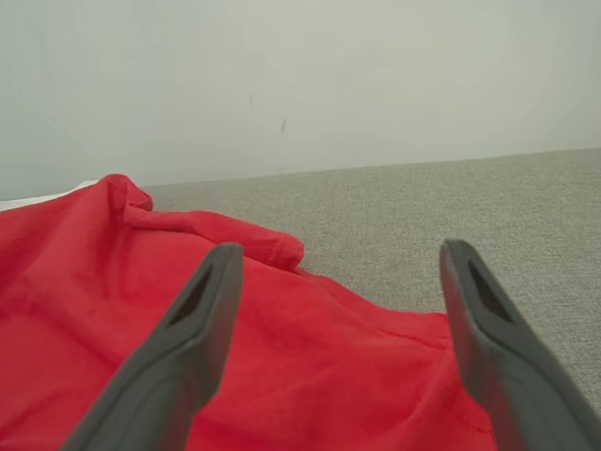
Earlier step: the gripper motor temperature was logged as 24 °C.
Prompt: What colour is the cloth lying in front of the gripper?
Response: The cloth is red.

Prompt: For this photo, is the surface at (207, 158) or the garment near (14, 368) closer to the camera?
Response: garment near (14, 368)

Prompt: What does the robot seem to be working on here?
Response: It seems to be handling a piece of cloth, perhaps to fold or pick it up.

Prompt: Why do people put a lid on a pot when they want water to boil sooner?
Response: A lid traps heat and steam, so the water warms up faster.

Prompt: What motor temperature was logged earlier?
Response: 24 °C

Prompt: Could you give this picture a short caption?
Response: Gripper poised over crumpled fabric

